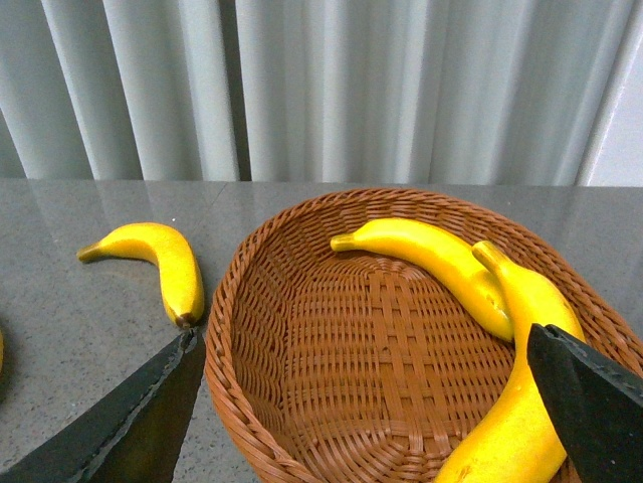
1. Please identify which of the point at 89,437 and the point at 376,119 is nearest the camera. Answer in JSON.
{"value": "point at 89,437"}
2. Estimate how far from the lens the point at 233,177 is. In cm, please. Roughly is fine. Answer in JSON.
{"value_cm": 63}
3. Checking: how far is the point at 539,49 from my camera right now? In cm, please. Roughly is fine. Answer in JSON.
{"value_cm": 55}
4. Would you say the point at 123,86 sits under 30cm away from the camera? Answer in JSON.
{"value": false}
5. At what distance from the camera does the point at 310,138 appear? In cm, please. Roughly is fine. Answer in JSON.
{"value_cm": 62}
6. Compute the depth of the point at 100,126 in camera coordinates. In cm, please. Roughly is fine. Answer in JSON.
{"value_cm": 60}
